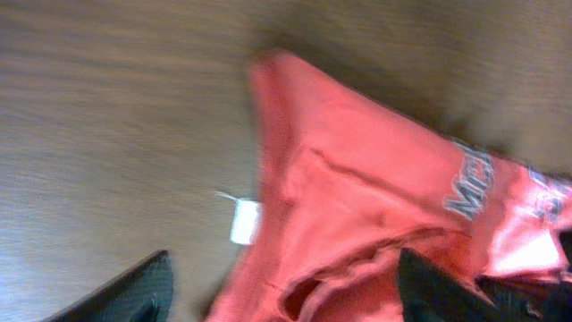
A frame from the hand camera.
The surface at [98, 281] has a depth from the camera of 0.17 metres.
The Euclidean distance from the surface at [62, 188] to the surface at [557, 208] measures 0.44 metres.
The camera is separated from the surface at [557, 208] by 0.32 metres.
In terms of distance to the camera, between the surface at [534, 131] and the surface at [266, 26] the larger belongs to the surface at [534, 131].
distance from the surface at [98, 281] to the surface at [266, 26] is roughly 0.17 metres
The estimated distance from the surface at [378, 276] to the surface at [113, 145] is 0.21 metres.
